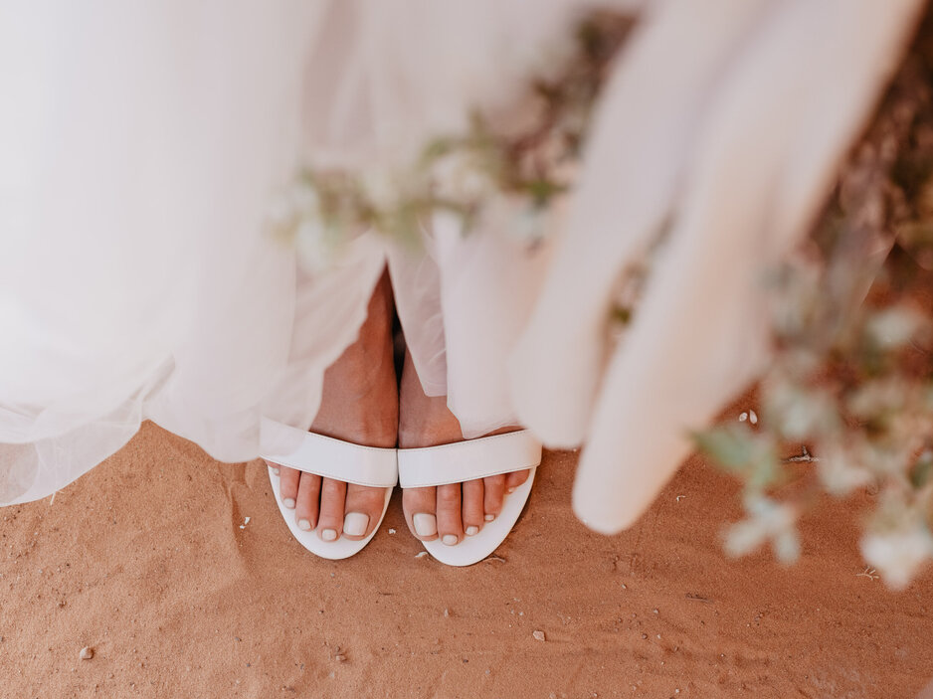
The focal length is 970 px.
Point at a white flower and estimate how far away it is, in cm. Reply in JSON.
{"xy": [899, 553], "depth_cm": 32.0}
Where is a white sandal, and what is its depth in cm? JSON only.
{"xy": [468, 470], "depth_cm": 68.7}
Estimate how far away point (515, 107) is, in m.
0.355
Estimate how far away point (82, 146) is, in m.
0.408
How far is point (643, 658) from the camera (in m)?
0.673
